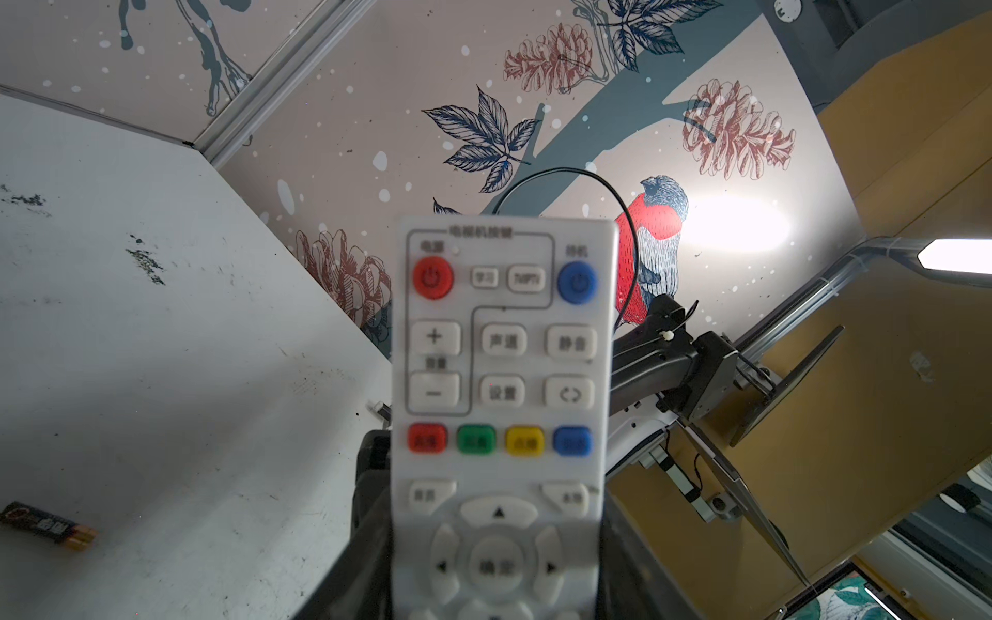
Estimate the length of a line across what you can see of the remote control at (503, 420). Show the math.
Actual span ≈ 4.5 cm
Edge pixels: (393, 416), (606, 424)
Apparent span = √((606 − 393)² + (424 − 416)²) = 213 px
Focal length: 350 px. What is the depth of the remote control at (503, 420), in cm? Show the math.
Depth = focal length × actual span ÷ apparent span = 350 × 4.5 ÷ 213 = 7.4 cm
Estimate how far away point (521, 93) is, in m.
0.666
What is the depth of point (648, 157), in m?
0.687
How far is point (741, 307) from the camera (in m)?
0.769
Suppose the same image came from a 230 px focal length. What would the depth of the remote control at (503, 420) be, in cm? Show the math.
Depth = focal length × actual span ÷ apparent span = 230 × 4.5 ÷ 213 = 4.9 cm
